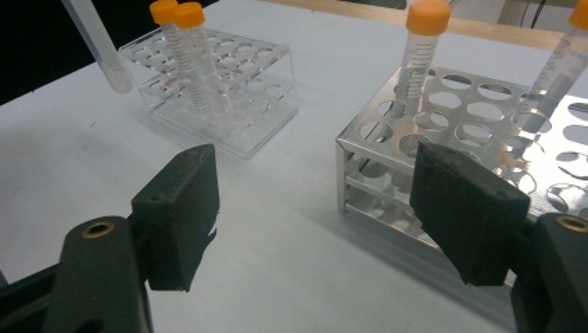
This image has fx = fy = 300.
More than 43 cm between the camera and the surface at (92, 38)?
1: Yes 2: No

2

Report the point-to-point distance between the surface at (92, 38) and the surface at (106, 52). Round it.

1 cm.

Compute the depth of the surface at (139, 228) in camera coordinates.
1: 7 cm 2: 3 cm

1

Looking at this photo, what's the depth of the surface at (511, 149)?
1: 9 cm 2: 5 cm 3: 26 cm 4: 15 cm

4

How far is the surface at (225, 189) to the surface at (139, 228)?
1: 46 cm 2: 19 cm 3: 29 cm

2

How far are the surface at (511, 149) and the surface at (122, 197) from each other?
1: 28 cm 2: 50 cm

1

